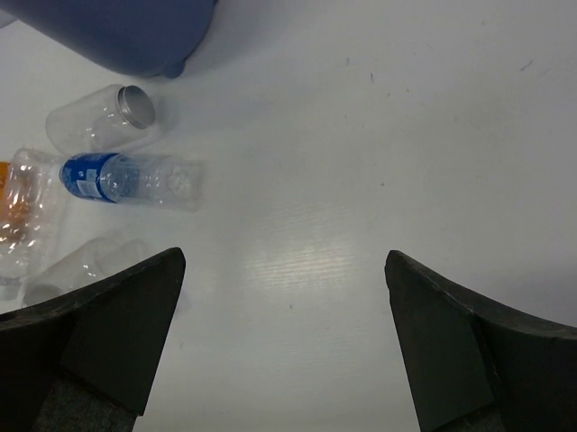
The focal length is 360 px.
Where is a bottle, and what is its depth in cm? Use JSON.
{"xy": [109, 177], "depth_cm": 41.2}
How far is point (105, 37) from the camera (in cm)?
37.7
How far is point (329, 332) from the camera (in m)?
0.36
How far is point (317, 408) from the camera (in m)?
0.35
